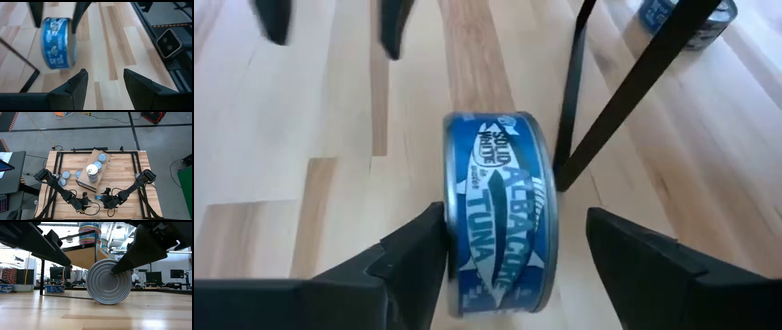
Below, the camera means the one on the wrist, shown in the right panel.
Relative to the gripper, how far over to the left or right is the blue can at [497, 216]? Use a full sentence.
The lateral shift required before the jaws line up with the blue can at [497, 216] is 0.9 centimeters left.
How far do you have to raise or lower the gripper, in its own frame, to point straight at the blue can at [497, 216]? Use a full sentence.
The up/down offset of the blue can at [497, 216] from the tool axis, in the gripper frame, is 1.1 centimeters up.
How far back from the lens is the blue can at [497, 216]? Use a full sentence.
From the lens, the blue can at [497, 216] is about 8.9 centimeters away.
